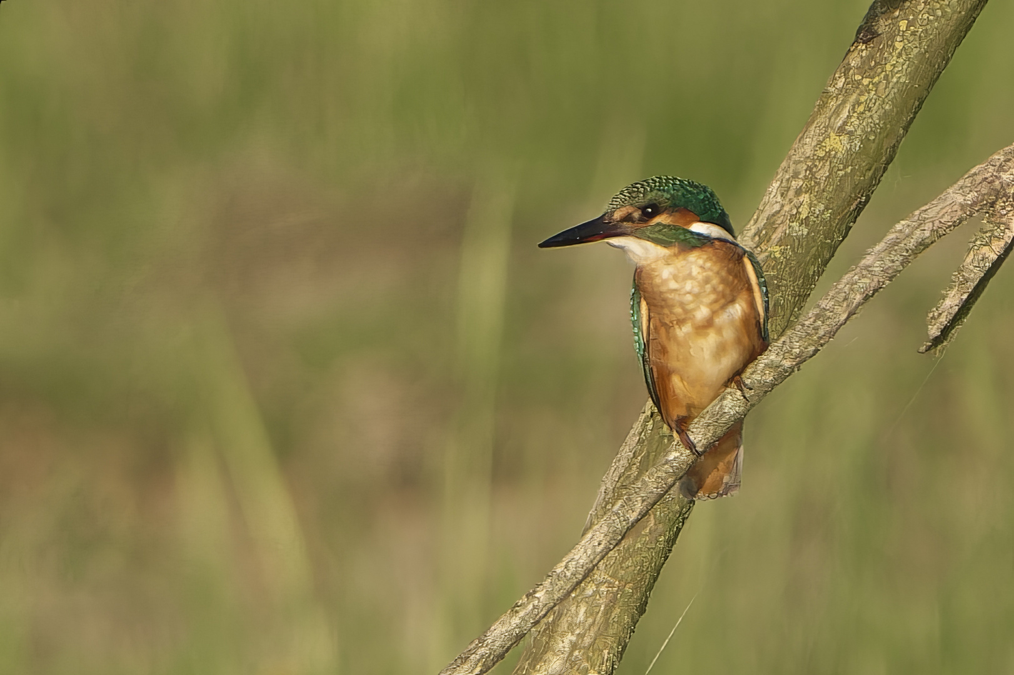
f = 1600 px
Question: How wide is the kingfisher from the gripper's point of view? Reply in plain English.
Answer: That'd be about 51 millimeters.

